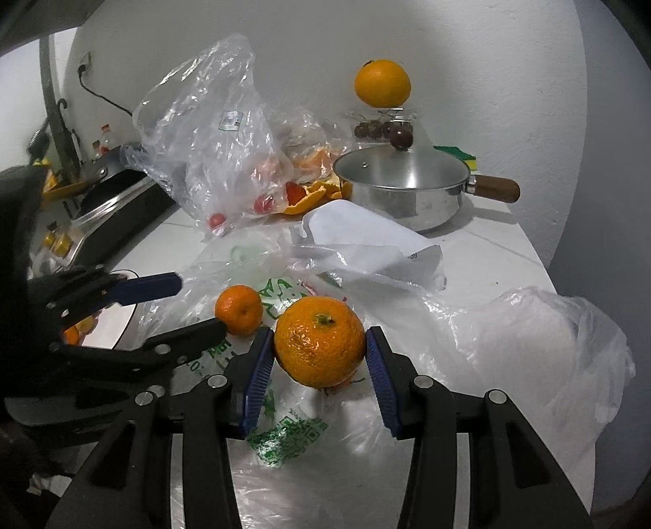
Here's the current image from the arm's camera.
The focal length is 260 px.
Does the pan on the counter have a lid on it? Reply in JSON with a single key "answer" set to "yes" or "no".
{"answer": "yes"}
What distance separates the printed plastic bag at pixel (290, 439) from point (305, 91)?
58.3 cm
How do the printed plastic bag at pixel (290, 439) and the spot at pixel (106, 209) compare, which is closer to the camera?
the printed plastic bag
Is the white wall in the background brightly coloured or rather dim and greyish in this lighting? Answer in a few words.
Rather dim and greyish
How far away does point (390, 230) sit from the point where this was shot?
17.0 cm
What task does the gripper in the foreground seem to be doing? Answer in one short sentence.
It seems to be picking up or placing an orange fruit over a plastic bag.
